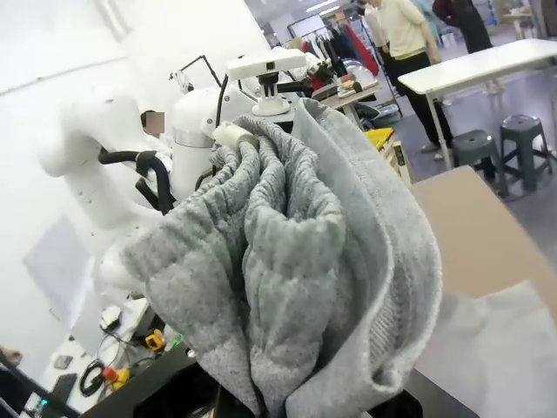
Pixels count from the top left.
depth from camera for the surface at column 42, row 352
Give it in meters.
1.851
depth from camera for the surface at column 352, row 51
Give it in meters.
3.268
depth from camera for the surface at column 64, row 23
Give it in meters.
2.712
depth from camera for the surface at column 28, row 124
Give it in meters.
2.281
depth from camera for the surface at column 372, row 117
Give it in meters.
3.225
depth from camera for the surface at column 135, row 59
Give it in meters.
3.655
